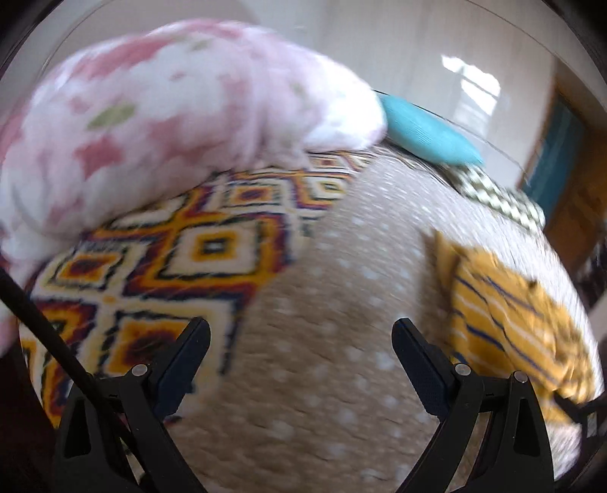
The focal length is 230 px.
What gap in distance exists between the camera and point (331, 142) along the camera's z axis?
43.6 centimetres

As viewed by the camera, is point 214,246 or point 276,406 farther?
point 214,246

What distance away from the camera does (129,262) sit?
0.175 meters

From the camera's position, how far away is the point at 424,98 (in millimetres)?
1419

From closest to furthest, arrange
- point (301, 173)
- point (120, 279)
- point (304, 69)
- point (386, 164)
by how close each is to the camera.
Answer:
point (120, 279) → point (304, 69) → point (301, 173) → point (386, 164)

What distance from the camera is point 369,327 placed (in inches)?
7.09

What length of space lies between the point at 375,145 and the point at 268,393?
783mm

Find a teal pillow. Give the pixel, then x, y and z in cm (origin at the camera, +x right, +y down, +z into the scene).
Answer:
(425, 133), at (37.7, -37.2, 57.2)

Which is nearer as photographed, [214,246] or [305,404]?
[305,404]

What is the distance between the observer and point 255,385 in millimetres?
129

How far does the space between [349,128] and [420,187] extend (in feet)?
0.679

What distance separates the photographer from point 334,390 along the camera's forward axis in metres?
0.135

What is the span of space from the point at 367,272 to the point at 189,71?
0.970 feet

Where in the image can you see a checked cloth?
[501,201]

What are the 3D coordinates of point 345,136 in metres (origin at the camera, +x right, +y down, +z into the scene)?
(0.091, -0.248, 0.440)

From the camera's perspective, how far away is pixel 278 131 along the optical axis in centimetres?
30.5

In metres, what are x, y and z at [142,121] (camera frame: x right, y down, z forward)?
(-0.159, -0.132, 0.163)

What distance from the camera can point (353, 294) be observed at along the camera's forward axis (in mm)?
202

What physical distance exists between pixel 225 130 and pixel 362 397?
31.5cm
